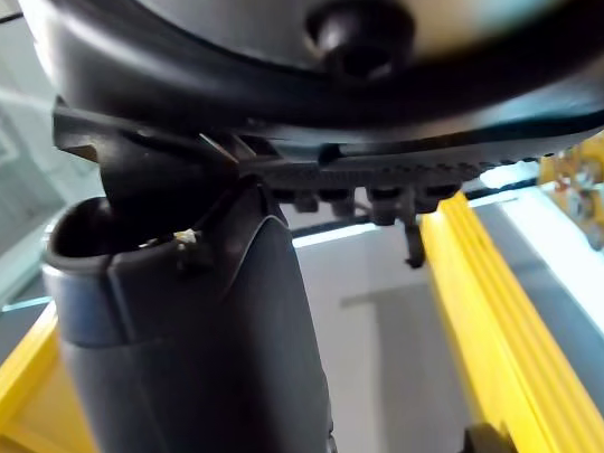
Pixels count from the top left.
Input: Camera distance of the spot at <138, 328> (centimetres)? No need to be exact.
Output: 5
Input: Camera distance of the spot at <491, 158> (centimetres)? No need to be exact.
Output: 7
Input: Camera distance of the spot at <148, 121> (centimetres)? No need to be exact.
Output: 6
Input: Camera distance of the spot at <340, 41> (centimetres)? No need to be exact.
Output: 5
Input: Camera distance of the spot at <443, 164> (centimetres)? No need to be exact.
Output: 7
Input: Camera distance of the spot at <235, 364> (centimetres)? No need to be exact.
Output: 6
